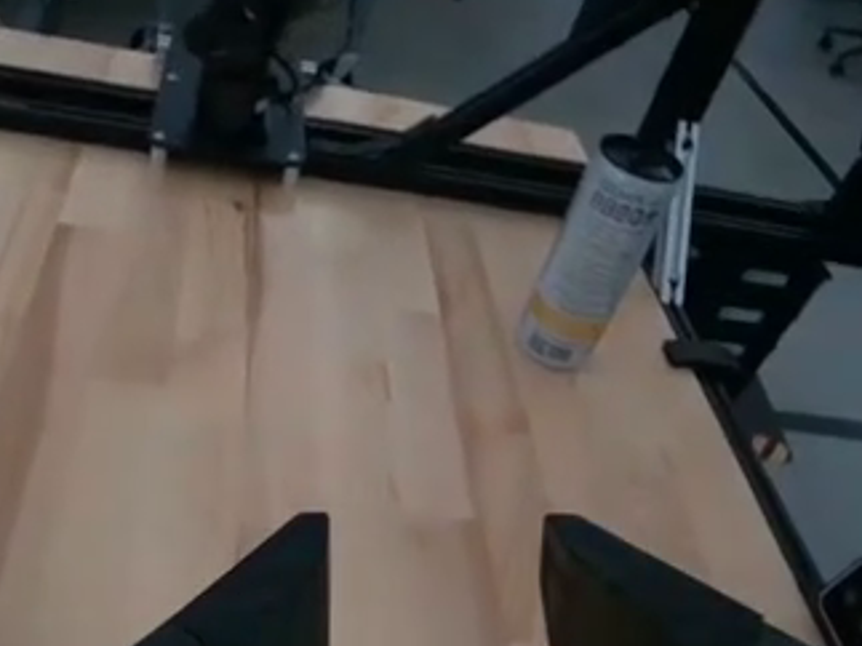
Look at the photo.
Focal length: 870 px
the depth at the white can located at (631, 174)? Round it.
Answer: Somewhere near 52 centimeters.
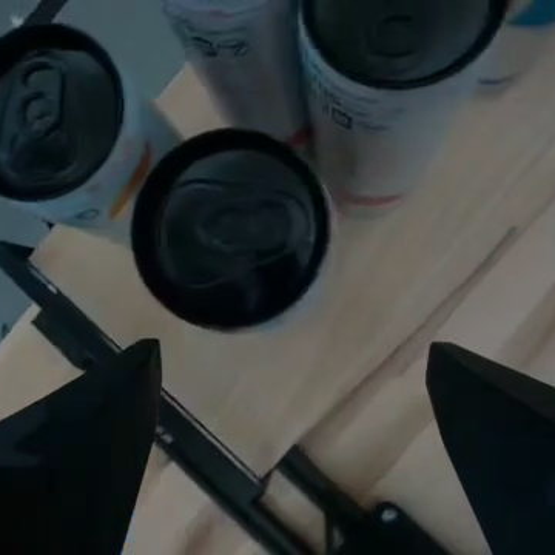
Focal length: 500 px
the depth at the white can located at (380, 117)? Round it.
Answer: Somewhere near 14 centimeters.
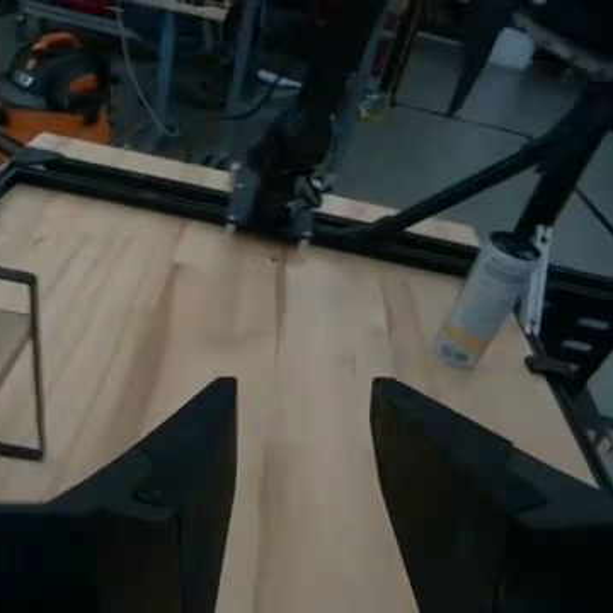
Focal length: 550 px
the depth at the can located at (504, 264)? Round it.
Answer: Somewhere near 57 centimeters.
